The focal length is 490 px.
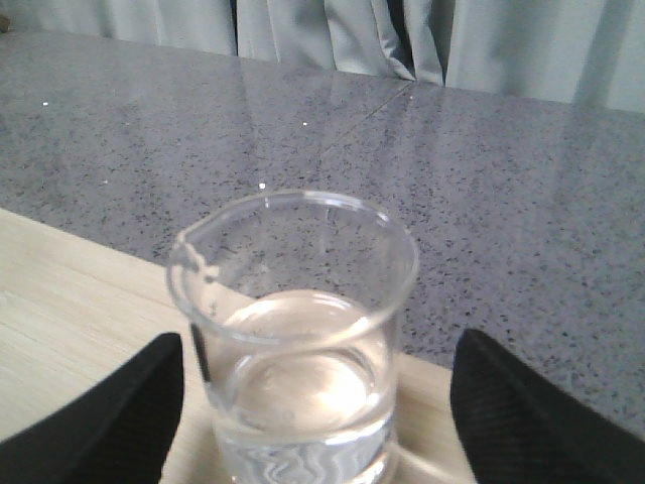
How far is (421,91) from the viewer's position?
0.433 metres

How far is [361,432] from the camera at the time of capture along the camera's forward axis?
0.427 ft

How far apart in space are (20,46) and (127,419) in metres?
0.645

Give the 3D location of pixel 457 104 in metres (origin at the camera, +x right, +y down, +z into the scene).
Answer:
(0.107, -0.104, 0.405)

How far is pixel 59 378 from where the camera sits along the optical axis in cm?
14.8

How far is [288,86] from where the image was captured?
44.9 cm

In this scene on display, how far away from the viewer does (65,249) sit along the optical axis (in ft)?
0.668

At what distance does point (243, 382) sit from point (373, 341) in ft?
0.147

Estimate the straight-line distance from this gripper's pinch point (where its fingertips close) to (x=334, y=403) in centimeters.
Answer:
2.6

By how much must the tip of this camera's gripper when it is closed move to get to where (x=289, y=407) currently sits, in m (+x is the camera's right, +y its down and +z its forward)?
(-0.011, 0.017, 0.018)

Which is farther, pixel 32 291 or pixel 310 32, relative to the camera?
pixel 310 32

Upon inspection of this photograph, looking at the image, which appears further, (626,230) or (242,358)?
(626,230)

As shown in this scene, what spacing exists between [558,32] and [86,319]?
402 millimetres

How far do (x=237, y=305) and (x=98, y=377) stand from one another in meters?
0.050

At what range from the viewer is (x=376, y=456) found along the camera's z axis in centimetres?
12.5

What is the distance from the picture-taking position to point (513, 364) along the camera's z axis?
0.313 feet

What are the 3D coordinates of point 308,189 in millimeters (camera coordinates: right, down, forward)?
(-10, -24, 286)

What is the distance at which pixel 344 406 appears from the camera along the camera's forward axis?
0.448 ft

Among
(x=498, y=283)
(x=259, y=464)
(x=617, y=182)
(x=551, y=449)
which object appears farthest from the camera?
(x=617, y=182)

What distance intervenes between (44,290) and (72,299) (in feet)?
0.044

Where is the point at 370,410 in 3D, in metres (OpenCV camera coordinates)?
(0.012, 0.049, 0.136)

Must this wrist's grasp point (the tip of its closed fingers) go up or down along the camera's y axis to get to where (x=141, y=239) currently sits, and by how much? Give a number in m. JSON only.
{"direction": "up", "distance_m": 0.028}

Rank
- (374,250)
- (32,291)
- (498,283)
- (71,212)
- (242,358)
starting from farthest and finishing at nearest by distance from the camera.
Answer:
1. (71,212)
2. (374,250)
3. (498,283)
4. (32,291)
5. (242,358)

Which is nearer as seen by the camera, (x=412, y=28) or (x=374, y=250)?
(x=374, y=250)

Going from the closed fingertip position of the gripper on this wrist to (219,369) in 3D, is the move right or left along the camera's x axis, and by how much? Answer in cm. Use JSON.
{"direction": "left", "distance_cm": 3.2}

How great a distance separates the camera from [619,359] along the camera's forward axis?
0.176 m
